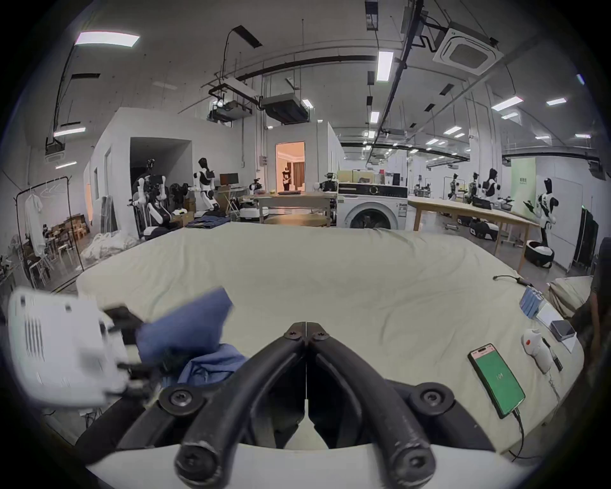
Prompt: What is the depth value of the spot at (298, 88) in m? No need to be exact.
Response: 5.5 m

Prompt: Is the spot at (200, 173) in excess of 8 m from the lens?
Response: no

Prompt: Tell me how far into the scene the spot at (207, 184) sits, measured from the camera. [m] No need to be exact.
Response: 3.5 m

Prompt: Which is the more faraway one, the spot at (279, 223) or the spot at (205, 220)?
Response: the spot at (279, 223)

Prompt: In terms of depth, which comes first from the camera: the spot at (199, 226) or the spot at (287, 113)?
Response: the spot at (199, 226)

